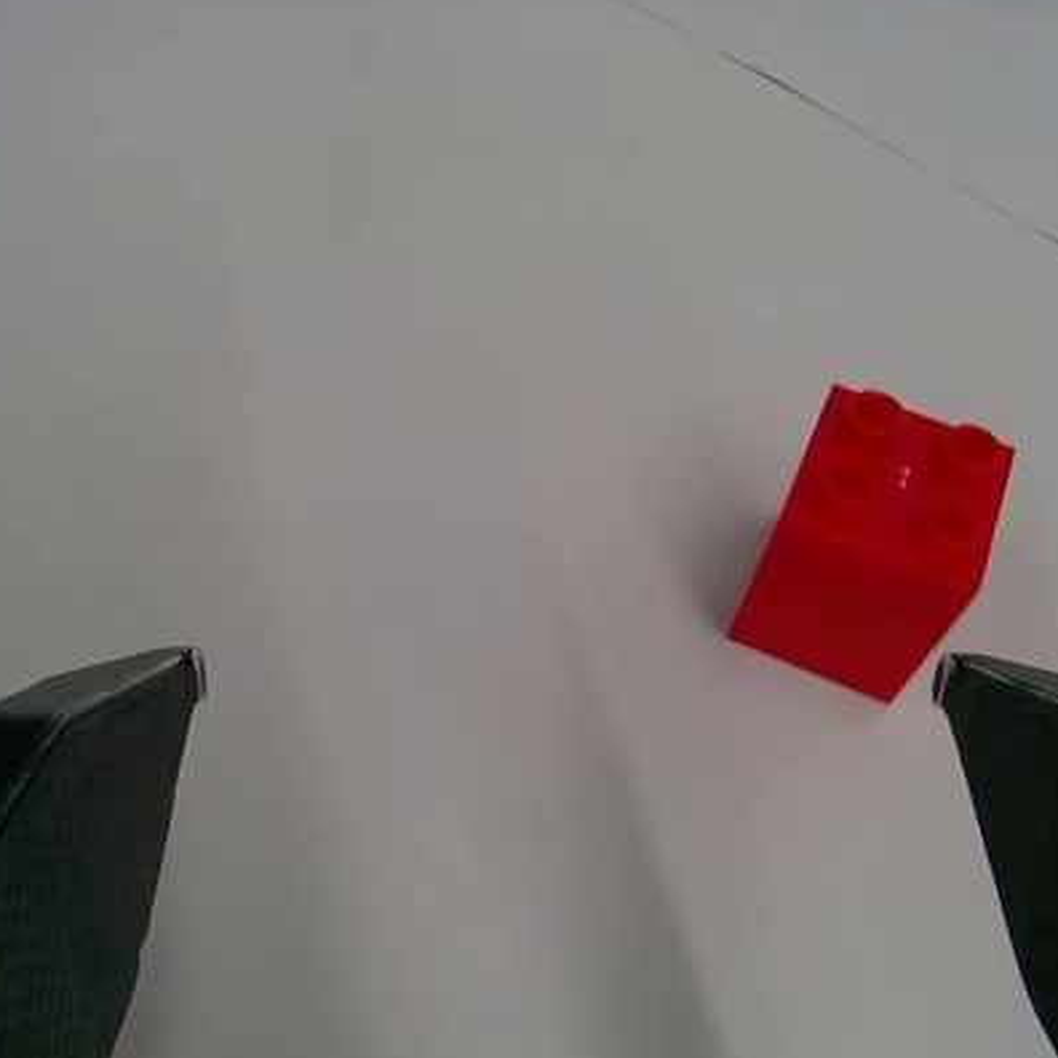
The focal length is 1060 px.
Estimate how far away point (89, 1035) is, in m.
0.073
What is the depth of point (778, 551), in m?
0.160
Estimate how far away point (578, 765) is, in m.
0.170
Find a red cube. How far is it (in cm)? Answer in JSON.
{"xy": [874, 559], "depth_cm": 15.4}
